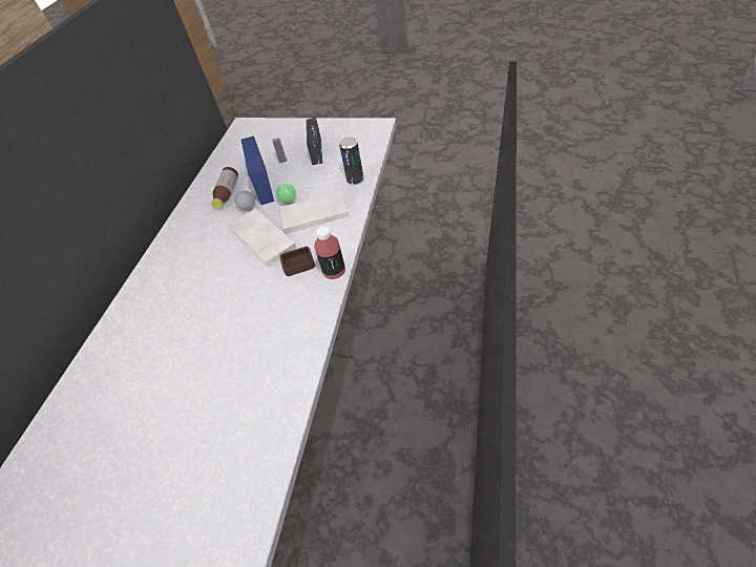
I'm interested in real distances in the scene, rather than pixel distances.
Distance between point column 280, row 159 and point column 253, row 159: 6.9 in
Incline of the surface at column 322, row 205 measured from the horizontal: 0 deg
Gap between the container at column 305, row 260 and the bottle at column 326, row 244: 0.9 in
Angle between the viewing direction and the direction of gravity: 39 deg
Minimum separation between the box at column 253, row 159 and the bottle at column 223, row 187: 1.8 in
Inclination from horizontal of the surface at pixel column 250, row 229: 0 deg
